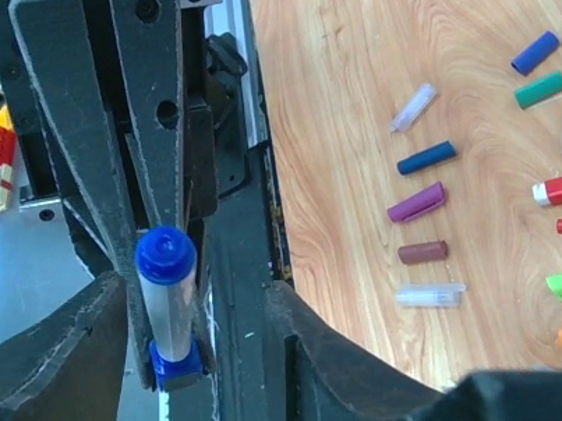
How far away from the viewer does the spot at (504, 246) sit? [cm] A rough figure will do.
Maybe 39 cm.
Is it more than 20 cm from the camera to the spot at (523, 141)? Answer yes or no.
yes
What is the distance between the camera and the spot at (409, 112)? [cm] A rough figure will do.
Its depth is about 47 cm.
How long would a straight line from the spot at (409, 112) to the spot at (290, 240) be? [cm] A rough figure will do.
Just about 14 cm.
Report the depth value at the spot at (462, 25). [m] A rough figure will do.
Roughly 0.48 m.
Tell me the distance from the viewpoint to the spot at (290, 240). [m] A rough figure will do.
About 0.49 m from the camera.
